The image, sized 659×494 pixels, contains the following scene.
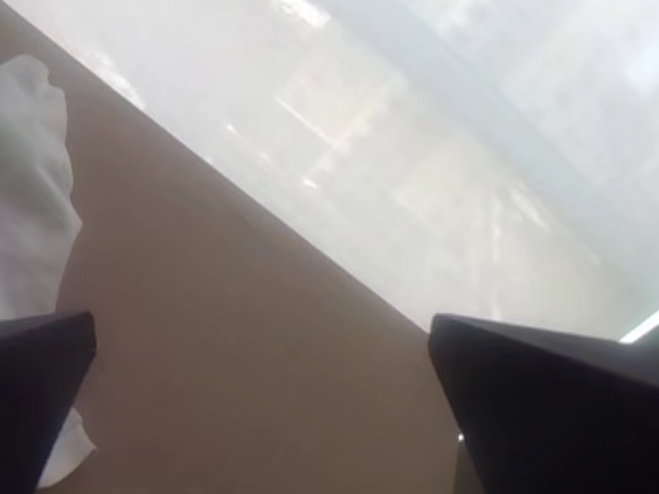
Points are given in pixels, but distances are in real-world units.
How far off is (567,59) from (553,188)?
0.177 metres

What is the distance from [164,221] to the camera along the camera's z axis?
18.35 inches

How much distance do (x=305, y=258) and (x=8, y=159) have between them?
0.305 metres

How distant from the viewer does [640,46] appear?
563 millimetres

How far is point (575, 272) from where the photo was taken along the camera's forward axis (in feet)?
2.472

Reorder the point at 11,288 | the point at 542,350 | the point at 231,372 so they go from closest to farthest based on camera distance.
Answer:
the point at 542,350 → the point at 11,288 → the point at 231,372

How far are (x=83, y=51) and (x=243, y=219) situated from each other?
18.43 inches

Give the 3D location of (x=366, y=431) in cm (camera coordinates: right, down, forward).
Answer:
(3.5, 16.5, 47.1)

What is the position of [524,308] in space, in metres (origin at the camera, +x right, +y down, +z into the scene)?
(0.304, 0.100, 0.810)

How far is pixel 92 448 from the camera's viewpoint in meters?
0.312

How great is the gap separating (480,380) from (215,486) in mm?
313

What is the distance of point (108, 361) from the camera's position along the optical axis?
35.7 centimetres

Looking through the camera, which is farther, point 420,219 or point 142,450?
point 420,219

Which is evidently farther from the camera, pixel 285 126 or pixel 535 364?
pixel 285 126

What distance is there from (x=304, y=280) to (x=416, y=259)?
1.043ft

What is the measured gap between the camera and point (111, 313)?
38.0 cm

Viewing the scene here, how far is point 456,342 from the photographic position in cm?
10.3

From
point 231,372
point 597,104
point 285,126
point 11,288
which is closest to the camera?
point 11,288

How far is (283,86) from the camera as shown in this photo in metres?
0.722

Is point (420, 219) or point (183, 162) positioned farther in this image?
point (420, 219)

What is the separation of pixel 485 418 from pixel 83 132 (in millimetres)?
467

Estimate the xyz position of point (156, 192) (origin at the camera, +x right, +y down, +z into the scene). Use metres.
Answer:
(-0.157, -0.048, 0.479)

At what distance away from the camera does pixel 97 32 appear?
73.8 centimetres
